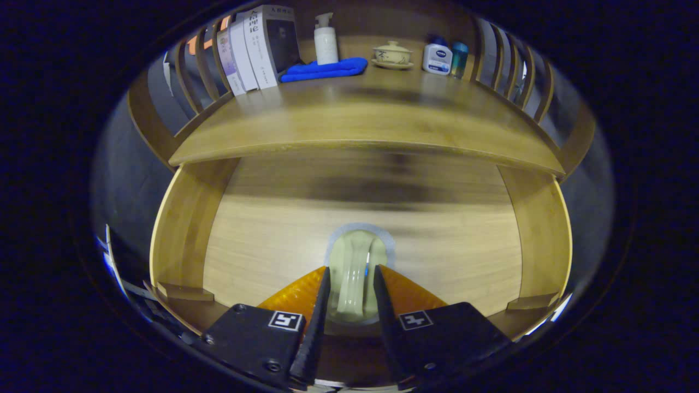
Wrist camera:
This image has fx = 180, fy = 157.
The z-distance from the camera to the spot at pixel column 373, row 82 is 185 mm.
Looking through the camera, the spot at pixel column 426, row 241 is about 195 mm away.
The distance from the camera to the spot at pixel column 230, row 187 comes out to 244 mm.
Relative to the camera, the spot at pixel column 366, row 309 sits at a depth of 125 mm.
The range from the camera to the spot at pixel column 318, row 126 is 123 mm.
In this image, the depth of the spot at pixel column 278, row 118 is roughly 137 mm.
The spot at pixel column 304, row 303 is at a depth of 81 mm.
